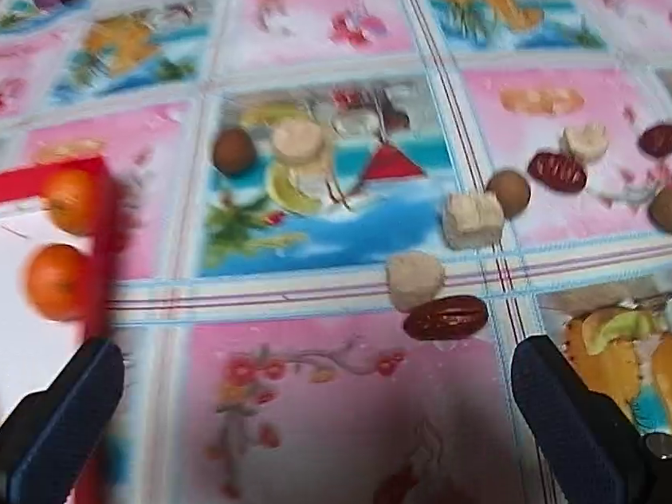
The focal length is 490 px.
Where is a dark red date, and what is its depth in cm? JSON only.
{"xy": [445, 318], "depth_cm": 17.2}
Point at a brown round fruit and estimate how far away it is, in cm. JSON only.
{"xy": [508, 190], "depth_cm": 19.9}
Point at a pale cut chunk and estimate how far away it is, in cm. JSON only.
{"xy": [414, 277], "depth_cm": 18.3}
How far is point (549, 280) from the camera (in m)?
0.188
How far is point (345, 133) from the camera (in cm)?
25.4
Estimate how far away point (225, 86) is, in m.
0.293
